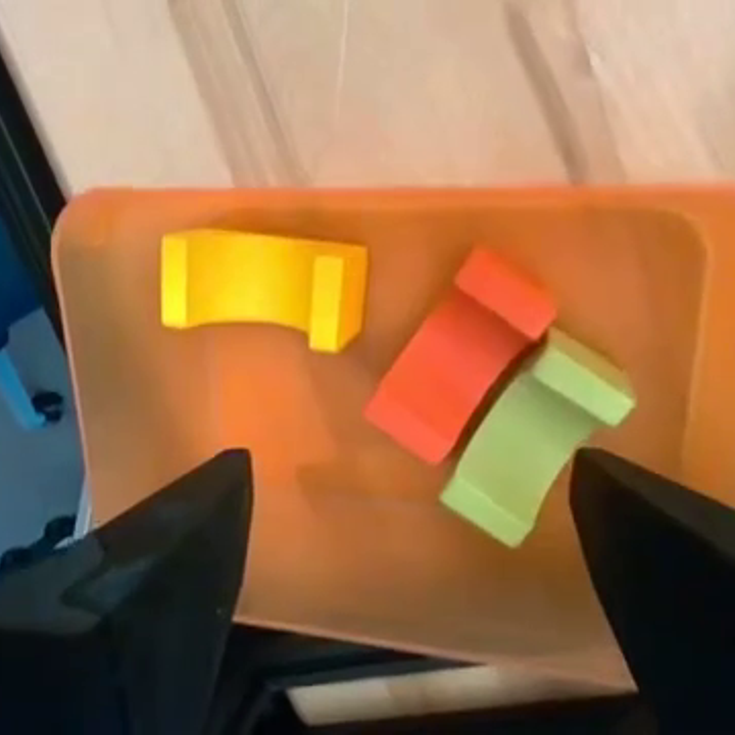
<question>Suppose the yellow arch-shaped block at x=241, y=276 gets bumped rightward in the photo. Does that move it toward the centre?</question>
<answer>Yes</answer>
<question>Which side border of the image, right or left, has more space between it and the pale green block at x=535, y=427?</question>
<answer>Left</answer>
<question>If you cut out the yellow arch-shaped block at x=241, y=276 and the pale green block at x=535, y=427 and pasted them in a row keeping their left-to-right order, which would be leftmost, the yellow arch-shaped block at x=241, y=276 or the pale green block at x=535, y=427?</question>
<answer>The yellow arch-shaped block</answer>
